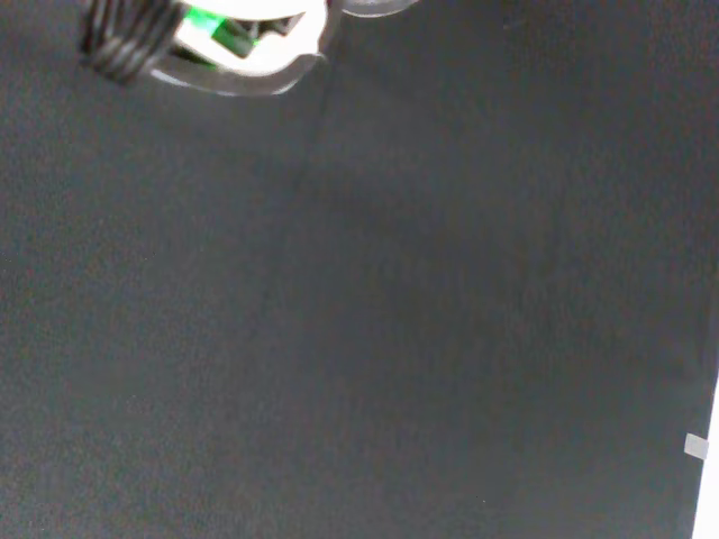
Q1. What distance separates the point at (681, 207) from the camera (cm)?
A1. I'd estimate 60.9 cm.

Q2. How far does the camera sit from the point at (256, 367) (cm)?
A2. 34.5 cm, roughly.

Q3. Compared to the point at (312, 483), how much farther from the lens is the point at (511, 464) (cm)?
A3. My estimate is 10.2 cm.

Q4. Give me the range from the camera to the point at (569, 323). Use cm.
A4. About 50.8 cm from the camera.

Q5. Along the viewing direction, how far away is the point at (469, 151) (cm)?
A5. It's roughly 44.0 cm from the lens.

